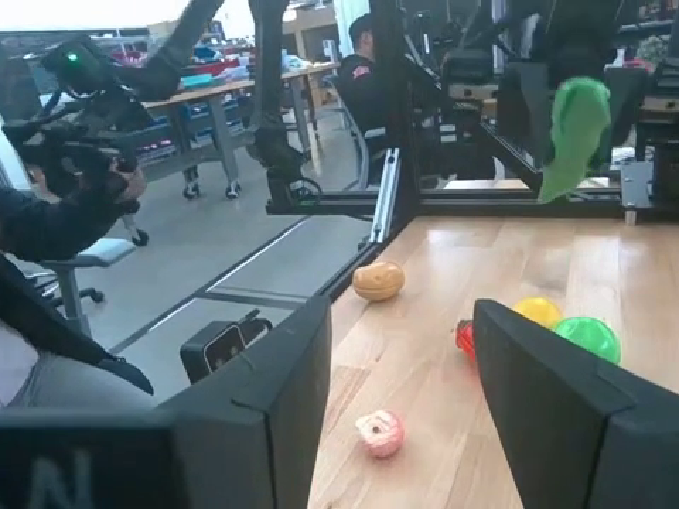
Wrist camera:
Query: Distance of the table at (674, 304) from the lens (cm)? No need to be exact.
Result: 39 centimeters, roughly.
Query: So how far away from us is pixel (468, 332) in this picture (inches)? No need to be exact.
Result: Somewhere near 15 inches.
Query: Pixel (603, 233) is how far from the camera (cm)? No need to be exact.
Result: 55 centimeters, roughly.
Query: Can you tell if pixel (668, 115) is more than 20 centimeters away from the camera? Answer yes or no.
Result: yes
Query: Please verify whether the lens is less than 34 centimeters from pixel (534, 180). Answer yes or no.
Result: no
